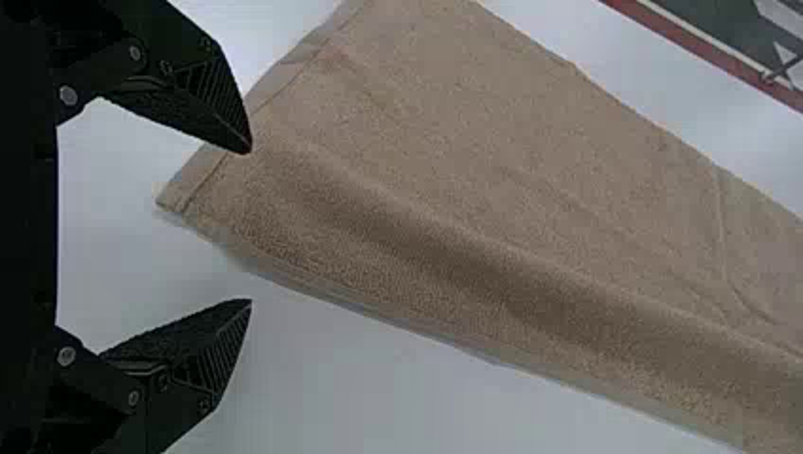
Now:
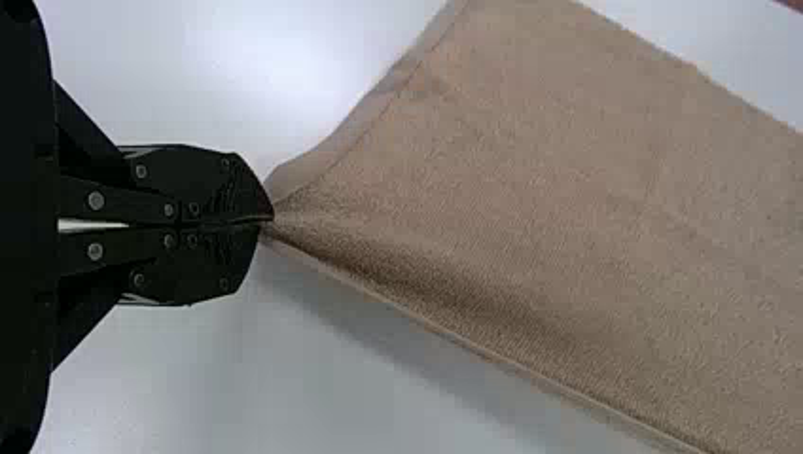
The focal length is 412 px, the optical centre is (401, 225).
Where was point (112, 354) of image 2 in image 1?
out of view
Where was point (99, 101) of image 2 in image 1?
out of view
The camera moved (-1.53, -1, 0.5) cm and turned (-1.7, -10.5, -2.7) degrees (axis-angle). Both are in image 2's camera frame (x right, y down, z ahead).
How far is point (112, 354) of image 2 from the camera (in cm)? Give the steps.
Match in image 1: out of view, so can't triangulate
Depth by eye ≈ 18.6 cm
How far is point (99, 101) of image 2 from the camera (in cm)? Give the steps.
Match in image 1: out of view, so can't triangulate
Depth by eye ≈ 22.6 cm
